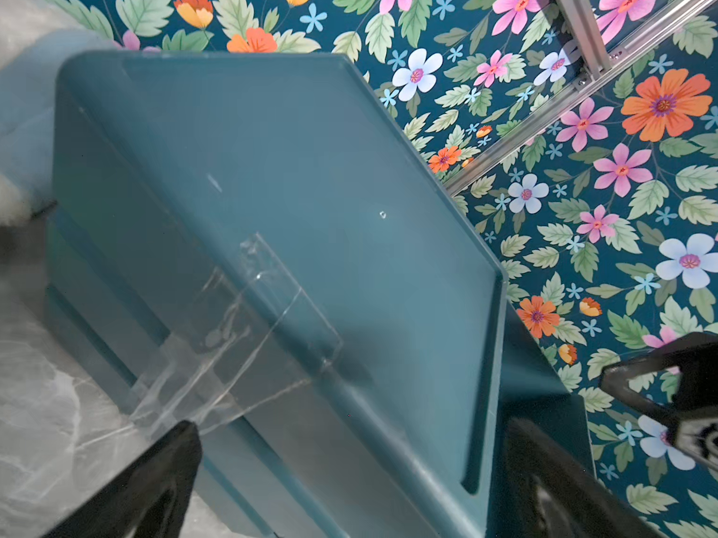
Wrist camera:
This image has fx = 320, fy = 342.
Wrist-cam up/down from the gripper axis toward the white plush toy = up
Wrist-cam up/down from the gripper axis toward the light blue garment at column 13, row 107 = up
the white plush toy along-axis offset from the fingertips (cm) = 20
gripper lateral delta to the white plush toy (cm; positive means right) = -25
